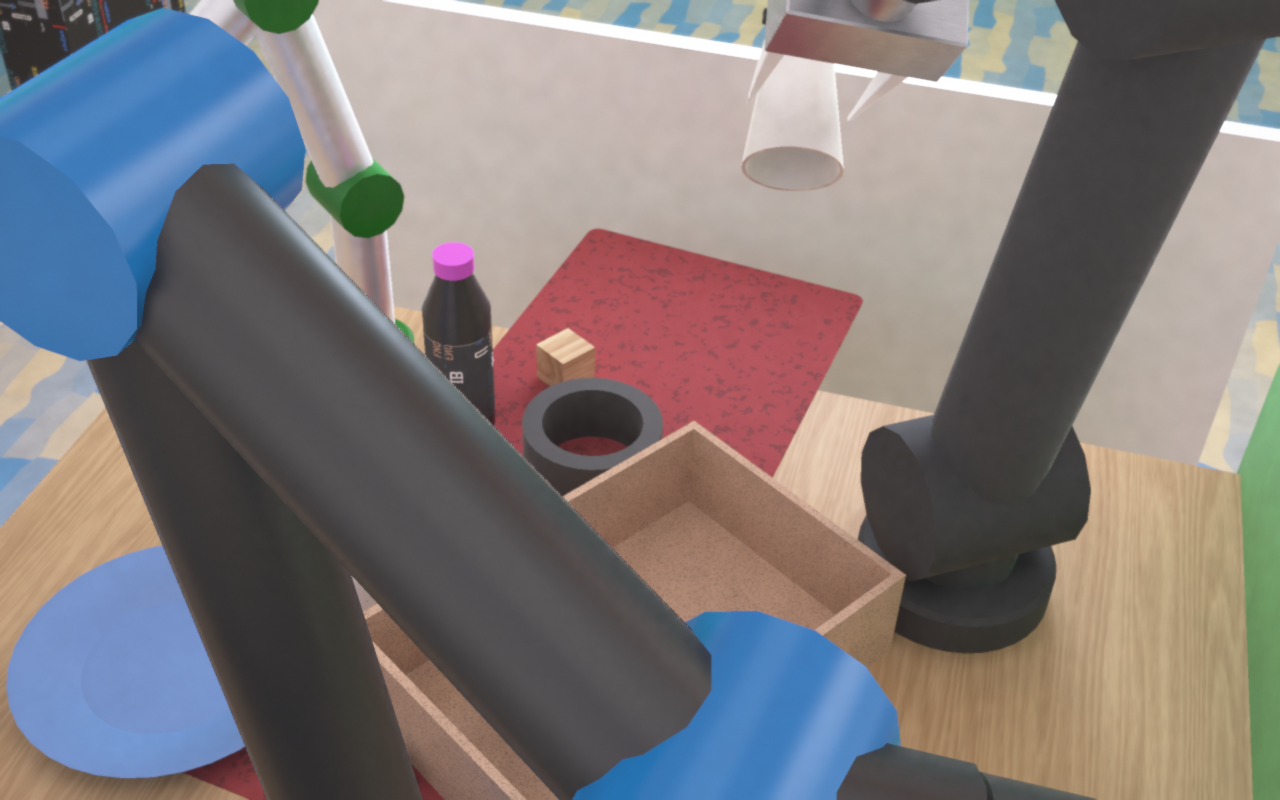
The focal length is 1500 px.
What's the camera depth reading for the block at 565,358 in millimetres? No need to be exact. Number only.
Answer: 1201
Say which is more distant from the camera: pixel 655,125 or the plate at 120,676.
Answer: pixel 655,125
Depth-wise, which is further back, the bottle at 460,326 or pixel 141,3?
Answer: pixel 141,3
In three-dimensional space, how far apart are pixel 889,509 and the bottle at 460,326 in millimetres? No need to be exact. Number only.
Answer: 339
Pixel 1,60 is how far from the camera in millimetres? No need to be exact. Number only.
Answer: 3171
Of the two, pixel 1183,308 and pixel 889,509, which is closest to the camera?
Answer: pixel 889,509
